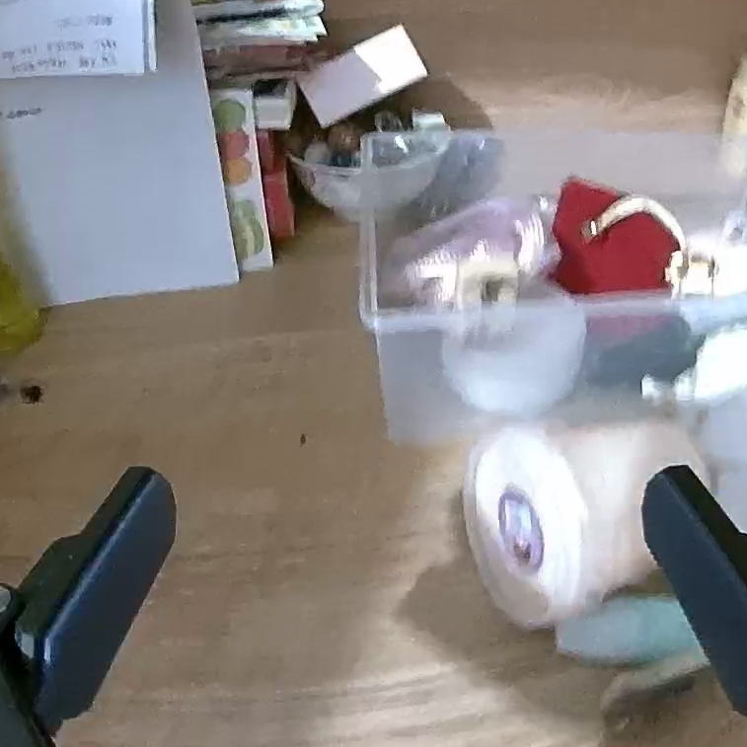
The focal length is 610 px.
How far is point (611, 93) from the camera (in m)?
0.443
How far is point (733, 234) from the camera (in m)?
0.280
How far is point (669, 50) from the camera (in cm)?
42.6
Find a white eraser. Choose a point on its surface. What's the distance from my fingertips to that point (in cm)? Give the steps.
Where the fingertips would meet: at (409, 464), depth ≈ 13.1 cm
White eraser: at (386, 61), depth ≈ 33.5 cm
Forward = object depth - fingertip depth = 33.5 - 13.1 = 20.4 cm
Right of the fingertips ≈ -1.4 cm
Down from the fingertips ≈ -17.8 cm
Straight-line distance = √(forward² + right² + down²) = √(20.4² + (-1.4)² + (-17.8)²) = 27.1 cm
